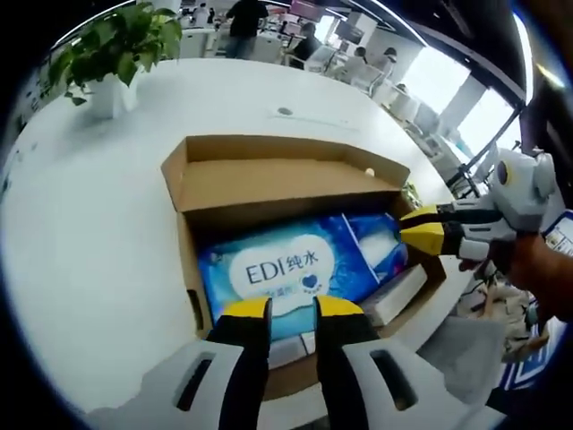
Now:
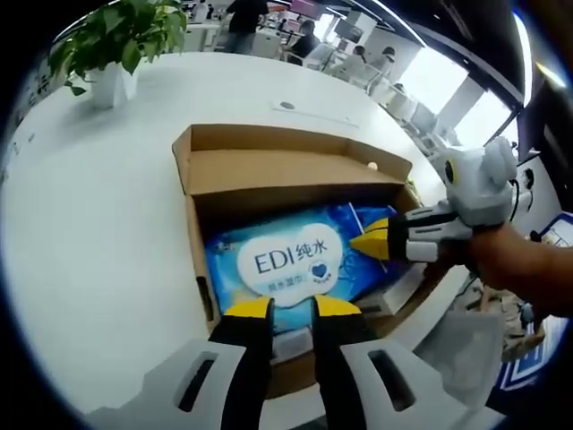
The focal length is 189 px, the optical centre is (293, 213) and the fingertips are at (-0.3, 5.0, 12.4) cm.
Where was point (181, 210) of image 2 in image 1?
[173, 225]
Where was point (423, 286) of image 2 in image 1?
[421, 292]
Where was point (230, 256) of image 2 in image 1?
[223, 267]
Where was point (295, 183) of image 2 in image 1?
[288, 195]
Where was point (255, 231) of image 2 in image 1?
[247, 243]
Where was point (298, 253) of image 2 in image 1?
[289, 265]
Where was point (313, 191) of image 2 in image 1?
[306, 202]
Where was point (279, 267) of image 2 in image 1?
[270, 278]
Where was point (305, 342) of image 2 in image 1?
[297, 350]
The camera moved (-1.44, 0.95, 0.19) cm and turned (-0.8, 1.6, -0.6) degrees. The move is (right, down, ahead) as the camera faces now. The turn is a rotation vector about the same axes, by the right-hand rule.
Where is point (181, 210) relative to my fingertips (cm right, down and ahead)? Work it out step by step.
Match in image 1: (173, 225)
Lens distortion: too large to triangulate
Estimated depth ≈ 20.6 cm
Right of the camera ≈ -14.0 cm
Down from the camera ≈ -0.3 cm
Offset = (right, down, depth) - fingertips = (-14.0, -0.3, 20.6) - (-0.3, 5.0, 12.4) = (-13.7, -5.3, 8.2) cm
Between the fingers? no
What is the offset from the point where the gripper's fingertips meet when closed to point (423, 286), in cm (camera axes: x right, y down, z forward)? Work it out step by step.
Match in image 1: (421, 292)
Lens distortion: too large to triangulate
Estimated depth ≈ 19.4 cm
Right of the camera ≈ 17.2 cm
Down from the camera ≈ 9.7 cm
Offset = (right, down, depth) - fingertips = (17.2, 9.7, 19.4) - (-0.3, 5.0, 12.4) = (17.5, 4.7, 7.0) cm
Between the fingers? no
